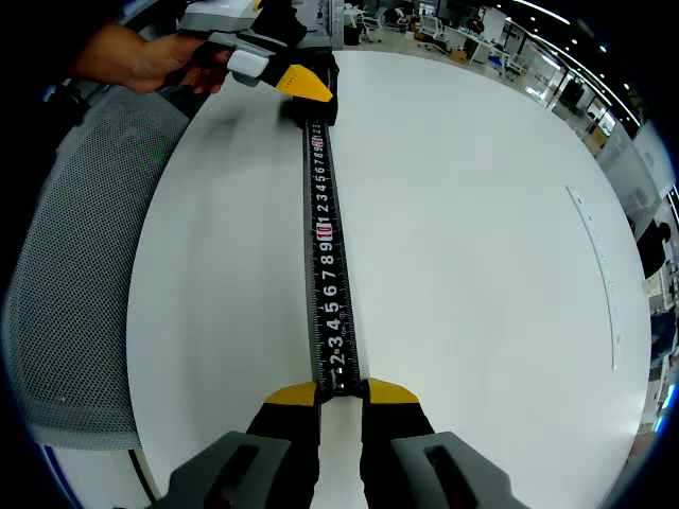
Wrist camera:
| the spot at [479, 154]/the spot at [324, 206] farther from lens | spot at [479, 154] |
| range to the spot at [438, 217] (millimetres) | 158 |
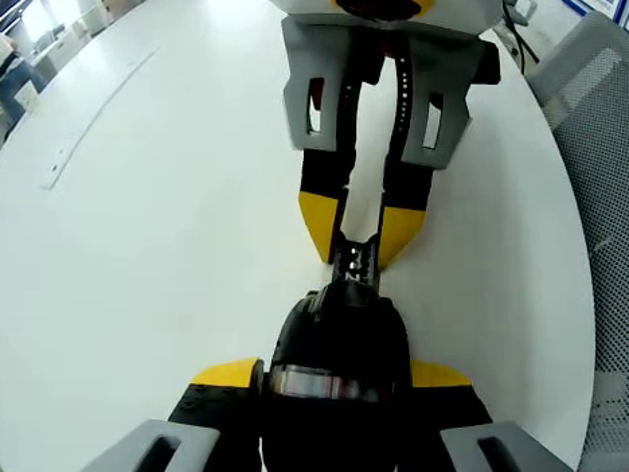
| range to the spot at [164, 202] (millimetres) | 213 |
